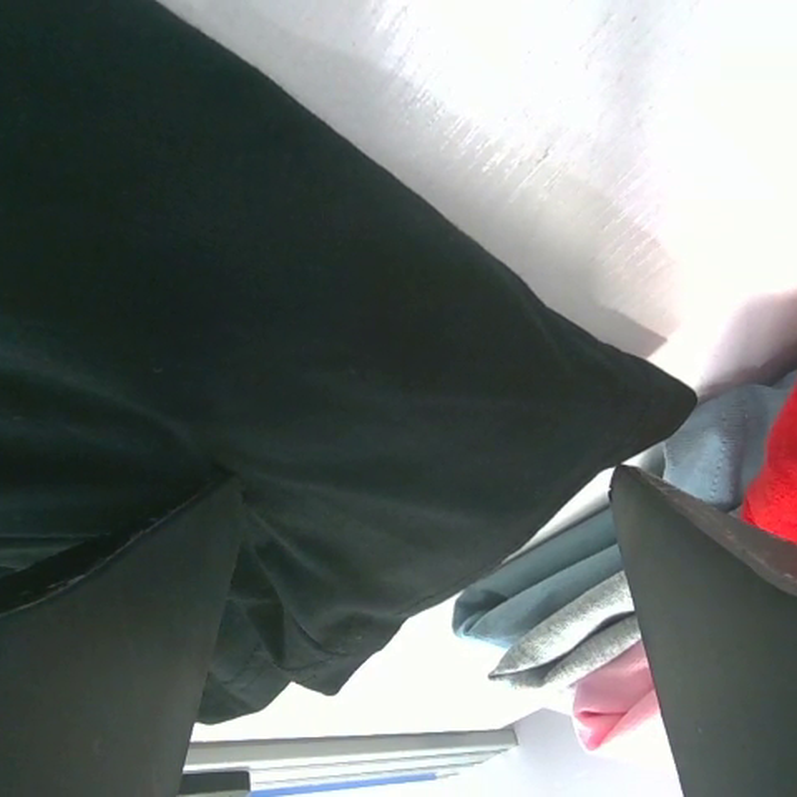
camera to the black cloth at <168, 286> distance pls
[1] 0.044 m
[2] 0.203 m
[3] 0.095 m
[3] 0.095 m
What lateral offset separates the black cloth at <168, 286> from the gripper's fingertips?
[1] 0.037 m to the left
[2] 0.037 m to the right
[1] 0.037 m to the left
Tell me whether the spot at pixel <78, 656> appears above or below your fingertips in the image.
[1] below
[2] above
[1] below
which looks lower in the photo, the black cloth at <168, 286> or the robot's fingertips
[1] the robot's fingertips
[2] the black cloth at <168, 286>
[1] the robot's fingertips
